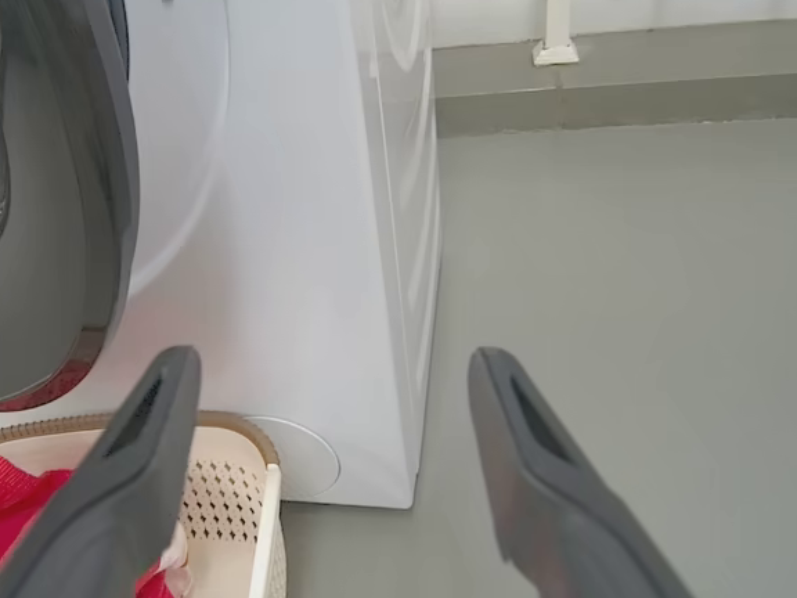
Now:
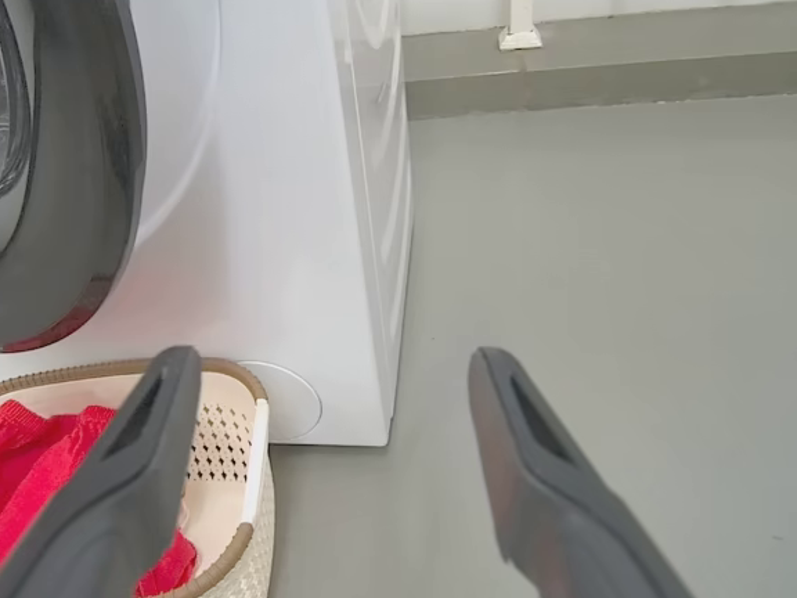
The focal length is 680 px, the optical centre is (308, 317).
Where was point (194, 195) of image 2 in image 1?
[199, 240]
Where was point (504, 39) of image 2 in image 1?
[539, 53]
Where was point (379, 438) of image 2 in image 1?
[403, 499]
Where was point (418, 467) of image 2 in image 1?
[445, 531]
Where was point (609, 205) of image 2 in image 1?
[652, 235]
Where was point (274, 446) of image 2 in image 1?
[287, 506]
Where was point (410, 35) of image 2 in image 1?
[440, 48]
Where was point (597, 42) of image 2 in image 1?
[636, 57]
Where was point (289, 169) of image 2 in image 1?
[306, 213]
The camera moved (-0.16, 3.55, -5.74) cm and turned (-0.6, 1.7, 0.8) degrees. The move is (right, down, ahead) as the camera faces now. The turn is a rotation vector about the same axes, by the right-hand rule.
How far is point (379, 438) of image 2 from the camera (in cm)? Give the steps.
In image 1: (403, 499)
Lens distortion: small
Corrected for the turn = (403, 499) rotated by (0.6, -1.7, -0.8) degrees = (385, 490)
Shift in y = 490 - 438 = 52 px
Pixels from centre = 490 - 317 = 173 px
Depth = (focal length · move down - pixels from centre · move ahead) / shift = (680 · 3.55 - 173 · (-5.74)) / 52 = (2414 - (-993.02)) / 52 = 3407.02 / 52 = 65.5 cm
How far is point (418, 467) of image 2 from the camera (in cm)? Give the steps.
In image 1: (445, 531)
Lens distortion: small
Corrected for the turn = (445, 531) rotated by (0.6, -1.7, -0.8) degrees = (427, 520)
Shift in y = 520 - 467 = 53 px
Pixels from centre = 520 - 317 = 203 px
Depth = (focal length · move down - pixels from centre · move ahead) / shift = (680 · 3.55 - 203 · (-5.74)) / 53 = (2414 - (-1165.22)) / 53 = 3579.22 / 53 = 67.5 cm
